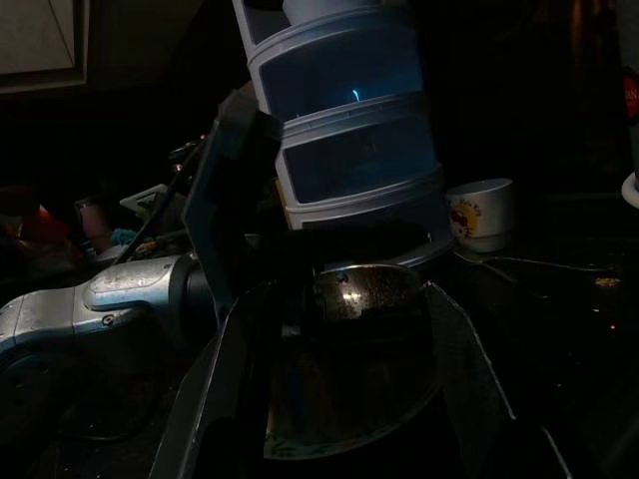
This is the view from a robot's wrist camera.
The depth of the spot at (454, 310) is 0.09 m.
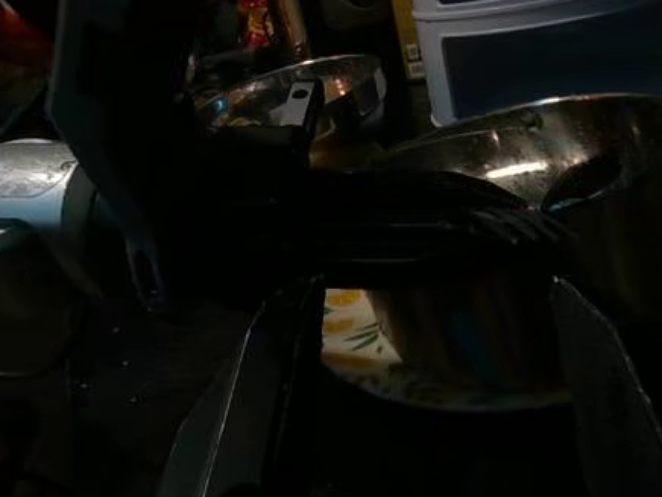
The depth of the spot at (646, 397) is 0.07 m.
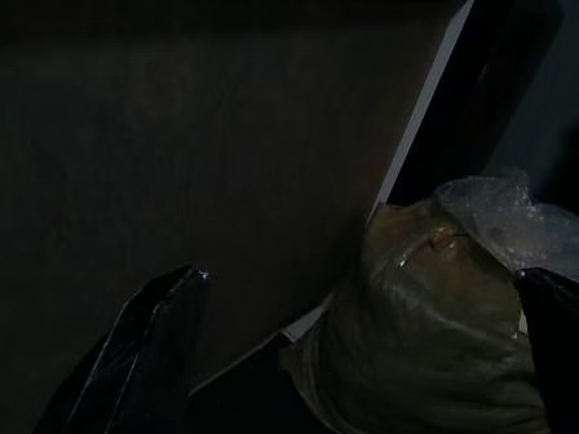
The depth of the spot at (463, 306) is 0.87 m.
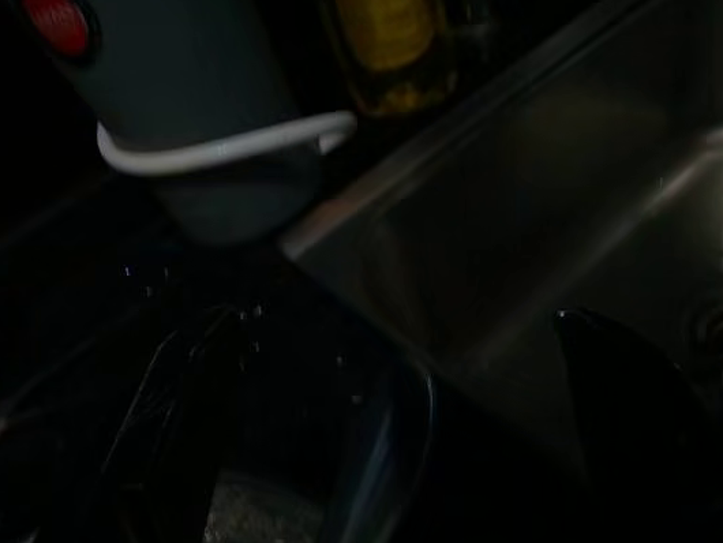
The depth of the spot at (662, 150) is 0.52 m.
